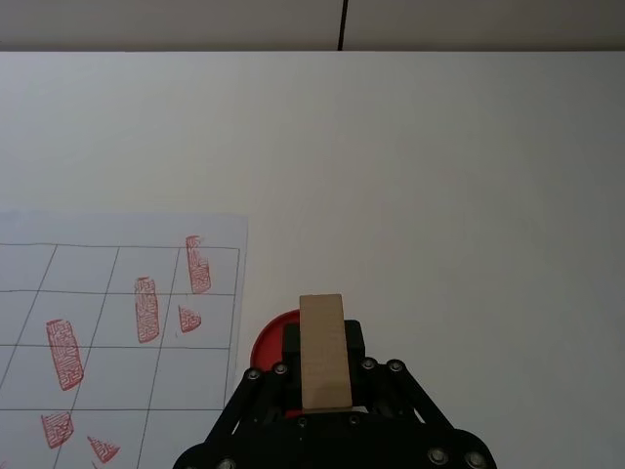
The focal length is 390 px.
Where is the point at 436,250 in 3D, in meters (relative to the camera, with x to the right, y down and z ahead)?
(0.092, 0.012, 0.281)

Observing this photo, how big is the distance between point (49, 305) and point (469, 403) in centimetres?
26.3

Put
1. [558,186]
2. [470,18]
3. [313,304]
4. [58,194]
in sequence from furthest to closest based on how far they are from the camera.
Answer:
[470,18]
[558,186]
[58,194]
[313,304]

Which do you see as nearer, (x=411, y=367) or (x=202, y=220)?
(x=411, y=367)

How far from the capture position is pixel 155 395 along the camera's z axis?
0.709 ft

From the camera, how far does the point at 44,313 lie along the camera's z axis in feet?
0.765

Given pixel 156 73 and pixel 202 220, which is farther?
pixel 156 73

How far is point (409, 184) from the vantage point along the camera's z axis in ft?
1.001

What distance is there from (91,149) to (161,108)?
0.210 feet

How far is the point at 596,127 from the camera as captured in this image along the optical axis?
35.1cm

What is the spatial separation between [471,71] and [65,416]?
0.419 metres

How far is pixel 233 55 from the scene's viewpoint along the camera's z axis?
0.355 m

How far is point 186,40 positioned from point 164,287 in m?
0.239

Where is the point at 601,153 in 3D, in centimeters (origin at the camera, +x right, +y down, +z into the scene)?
(25.9, -7.2, 33.9)

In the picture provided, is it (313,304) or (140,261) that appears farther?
(140,261)

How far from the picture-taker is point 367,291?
0.261 metres

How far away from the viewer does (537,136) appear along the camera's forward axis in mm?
340

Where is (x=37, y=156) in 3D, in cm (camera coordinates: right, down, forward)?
(-20.4, -5.9, 28.6)

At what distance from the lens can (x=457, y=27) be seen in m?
0.367

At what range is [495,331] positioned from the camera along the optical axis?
25.4cm

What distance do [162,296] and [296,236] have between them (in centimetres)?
9.8

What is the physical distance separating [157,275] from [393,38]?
1.004 ft

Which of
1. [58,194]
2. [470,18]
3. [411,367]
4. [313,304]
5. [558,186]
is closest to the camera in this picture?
[313,304]
